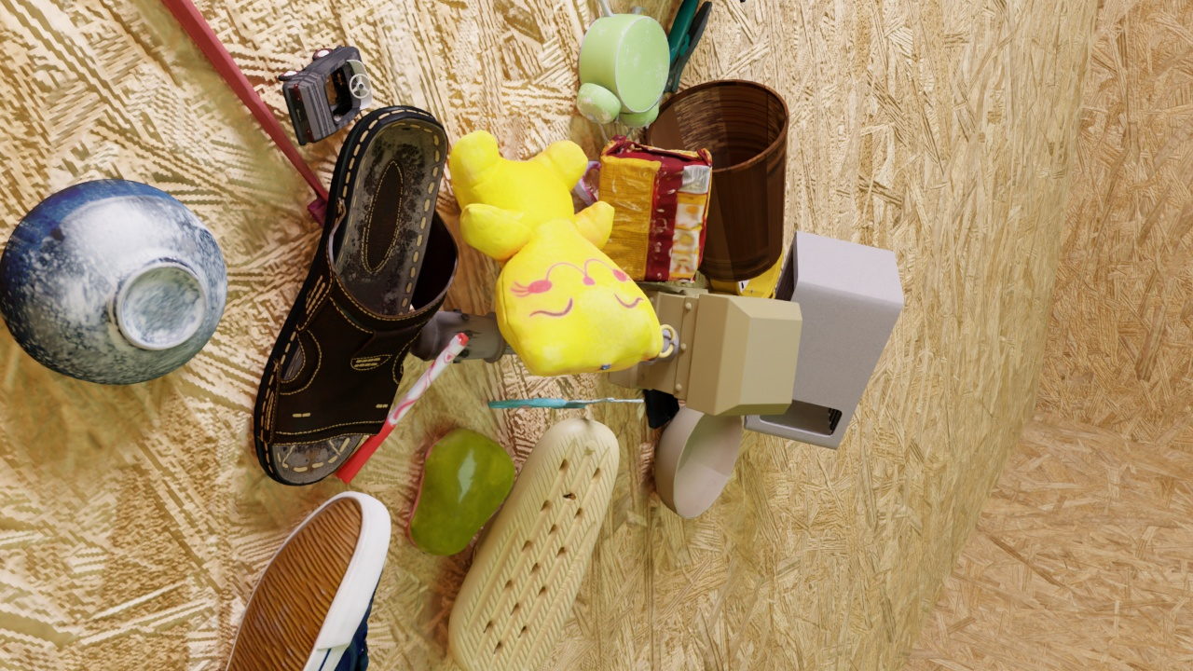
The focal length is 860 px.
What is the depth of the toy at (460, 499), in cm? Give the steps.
Edges: (492, 438), (416, 546)
Real span across the view ≈ 10.9 cm
Apparent span = √((492 − 416)² + (546 − 438)²) = 132 px
Distance from the camera = focal length × real span / apparent span = 860 × 10.9 / 132 = 71.0 cm
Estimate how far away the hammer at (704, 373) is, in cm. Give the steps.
Edges: (420, 331), (797, 378)
Real span across the view ≈ 32.4 cm
Apparent span = √((797 − 420)² + (378 − 331)²) = 380 px
Distance from the camera = focal length × real span / apparent span = 860 × 32.4 / 380 = 73.3 cm
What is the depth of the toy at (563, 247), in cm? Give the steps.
Edges: (484, 130), (584, 373)
Real span across the view ≈ 19.2 cm
Apparent span = √((584 − 484)² + (373 − 130)²) = 263 px
Distance from the camera = focal length × real span / apparent span = 860 × 19.2 / 263 = 62.8 cm
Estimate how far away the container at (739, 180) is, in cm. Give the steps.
Edges: (717, 80), (717, 280)
Real span across the view ≈ 20.0 cm
Apparent span = 280 − 80 = 200 px
Distance from the camera = focal length × real span / apparent span = 860 × 20.0 / 200 = 86.0 cm
